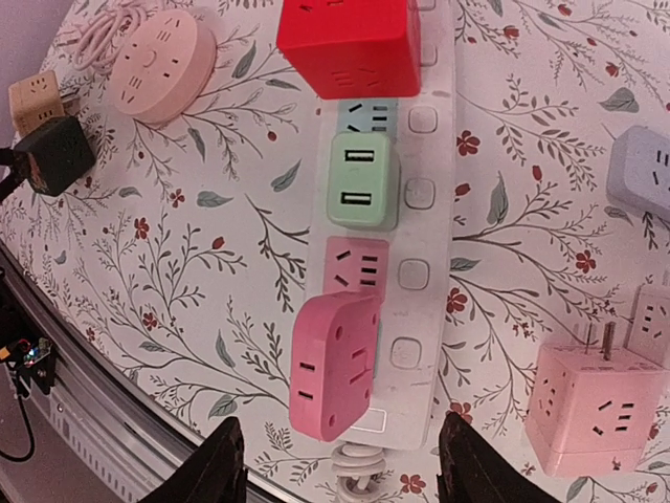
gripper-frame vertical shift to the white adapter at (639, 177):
6.2 centimeters up
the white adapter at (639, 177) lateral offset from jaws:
17.1 centimeters right
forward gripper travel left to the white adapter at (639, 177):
8.9 centimeters
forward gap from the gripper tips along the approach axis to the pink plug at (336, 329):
5.3 centimeters
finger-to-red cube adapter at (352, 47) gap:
14.7 centimeters
